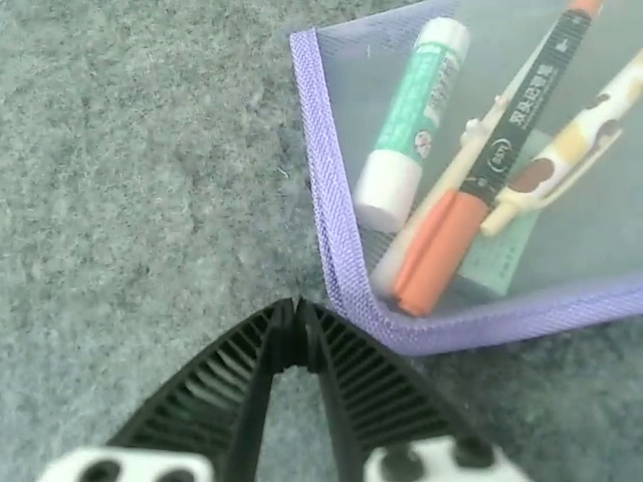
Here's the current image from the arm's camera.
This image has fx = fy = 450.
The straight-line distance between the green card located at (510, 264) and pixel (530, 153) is 4.0 cm.
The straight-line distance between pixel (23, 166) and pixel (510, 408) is 18.5 cm.
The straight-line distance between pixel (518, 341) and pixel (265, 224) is 8.9 cm.
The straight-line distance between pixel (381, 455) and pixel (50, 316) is 12.8 cm.
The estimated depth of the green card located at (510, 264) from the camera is 14.5 cm.
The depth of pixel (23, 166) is 16.6 cm.
